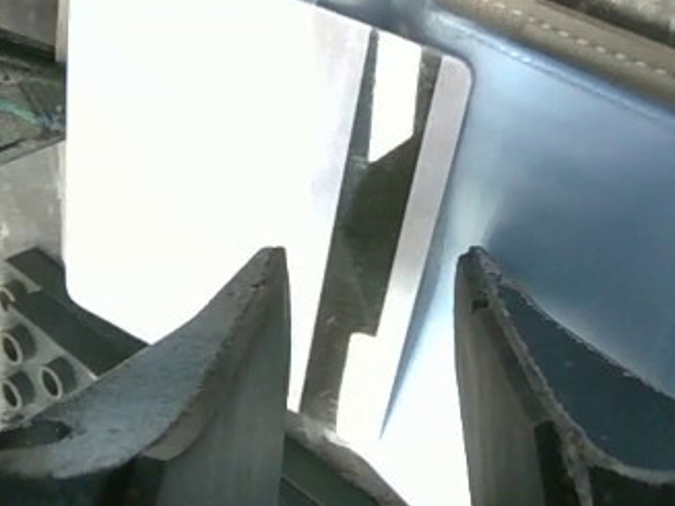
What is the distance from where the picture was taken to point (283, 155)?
161mm

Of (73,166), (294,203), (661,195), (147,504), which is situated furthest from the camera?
(73,166)

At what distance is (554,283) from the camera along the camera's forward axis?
0.478 ft

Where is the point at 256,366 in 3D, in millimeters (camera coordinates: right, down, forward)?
(-9, 13, 107)

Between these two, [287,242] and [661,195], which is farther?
[287,242]

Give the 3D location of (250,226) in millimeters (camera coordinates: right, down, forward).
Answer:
(-16, -5, 171)

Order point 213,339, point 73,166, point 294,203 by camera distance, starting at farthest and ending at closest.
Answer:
point 73,166, point 294,203, point 213,339

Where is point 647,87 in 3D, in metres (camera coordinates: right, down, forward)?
(0.046, -0.024, 0.129)

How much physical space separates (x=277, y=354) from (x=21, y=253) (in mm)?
148

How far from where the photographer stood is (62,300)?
0.238 meters

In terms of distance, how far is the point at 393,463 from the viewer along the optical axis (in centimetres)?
18.3

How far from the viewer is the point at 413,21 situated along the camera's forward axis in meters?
0.146

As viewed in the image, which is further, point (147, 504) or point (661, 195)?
point (661, 195)

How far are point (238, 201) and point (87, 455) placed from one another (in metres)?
0.105

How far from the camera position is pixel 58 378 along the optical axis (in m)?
0.224

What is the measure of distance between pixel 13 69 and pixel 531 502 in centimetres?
14.7

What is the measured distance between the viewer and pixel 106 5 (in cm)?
16.7

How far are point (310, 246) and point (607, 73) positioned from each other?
0.063 metres

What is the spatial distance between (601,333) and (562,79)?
0.137 feet

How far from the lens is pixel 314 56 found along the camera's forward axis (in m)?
0.150

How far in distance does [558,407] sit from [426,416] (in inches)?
3.60

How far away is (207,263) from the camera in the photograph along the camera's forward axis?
18.1cm
